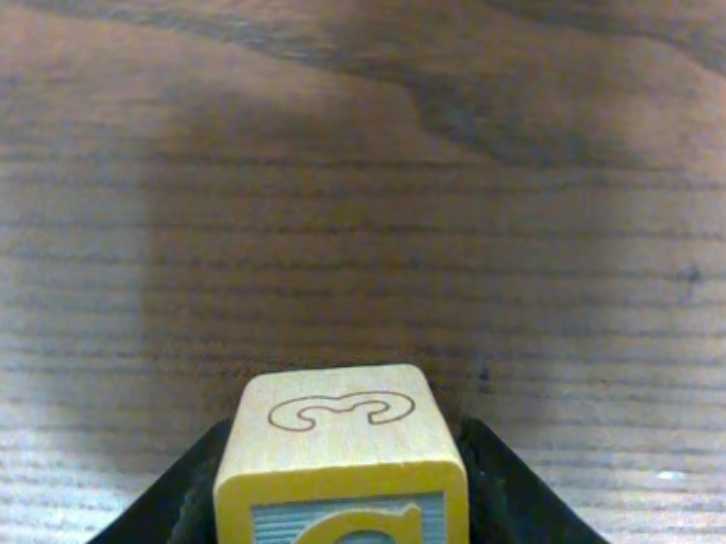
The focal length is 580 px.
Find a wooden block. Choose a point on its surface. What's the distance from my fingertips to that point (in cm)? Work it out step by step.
Where the fingertips would meet: pixel (337, 452), depth ≈ 9.5 cm
Wooden block: pixel (341, 490), depth ≈ 6.7 cm
Ahead = object depth − fingertip depth = 6.7 − 9.5 = -2.8 cm
Right of the fingertips ≈ 0.1 cm
Down from the fingertips ≈ -0.6 cm
Total distance = √(ahead² + right² + down²) = √((-2.8)² + 0.1² + (-0.6)²) = 2.9 cm
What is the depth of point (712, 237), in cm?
9.3
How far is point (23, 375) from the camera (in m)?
0.093
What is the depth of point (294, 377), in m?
0.092
